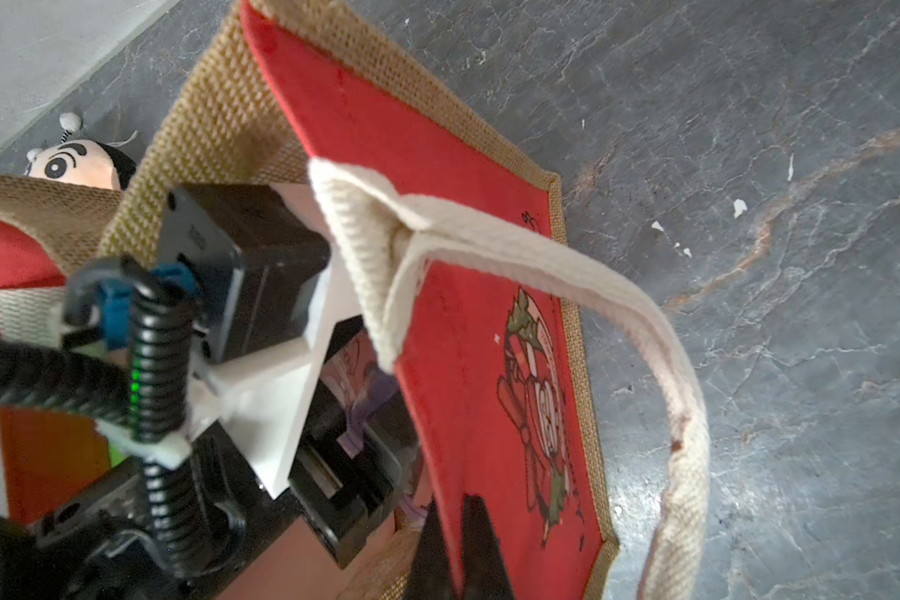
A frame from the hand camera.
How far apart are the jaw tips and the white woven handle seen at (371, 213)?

6.8 cm

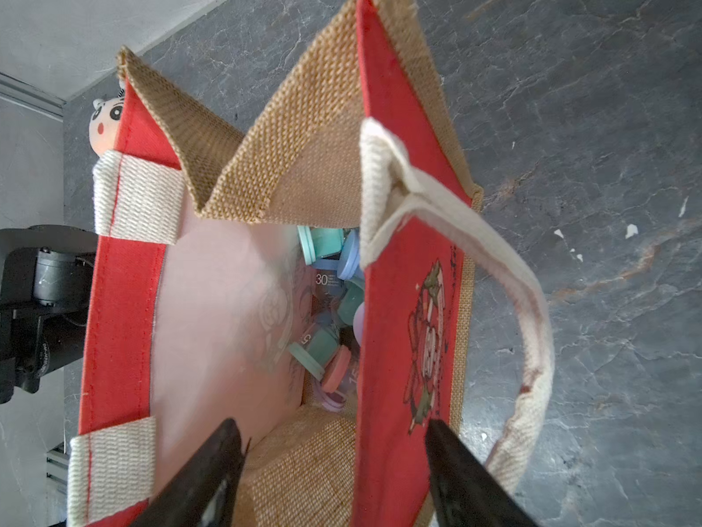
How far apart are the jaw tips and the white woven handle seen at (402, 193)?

7.2 cm

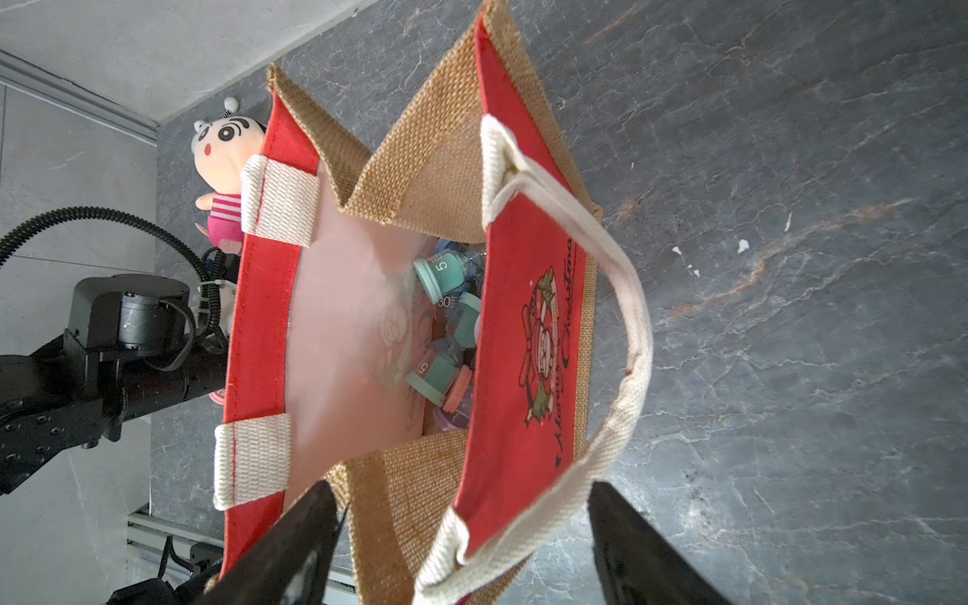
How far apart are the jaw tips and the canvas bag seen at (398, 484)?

9.0 cm

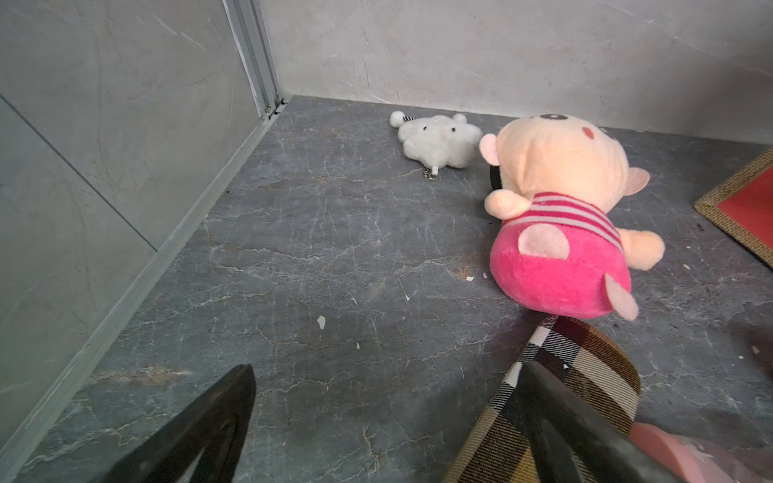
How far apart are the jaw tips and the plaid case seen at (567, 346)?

14.0 cm

